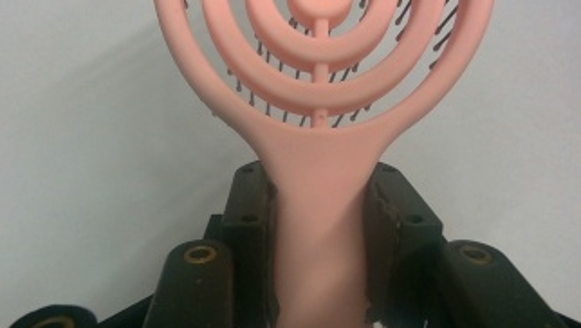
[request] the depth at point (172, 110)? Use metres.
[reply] Depth: 0.202 m.
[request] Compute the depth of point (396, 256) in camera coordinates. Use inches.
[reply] About 2.7 in from the camera.
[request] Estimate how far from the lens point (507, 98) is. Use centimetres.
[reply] It's about 21.3 cm away.
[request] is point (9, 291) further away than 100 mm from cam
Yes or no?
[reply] yes
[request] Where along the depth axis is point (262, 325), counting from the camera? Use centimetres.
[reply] About 7.3 cm from the camera.
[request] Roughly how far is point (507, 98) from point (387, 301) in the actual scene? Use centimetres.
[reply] 18.2 cm or so.
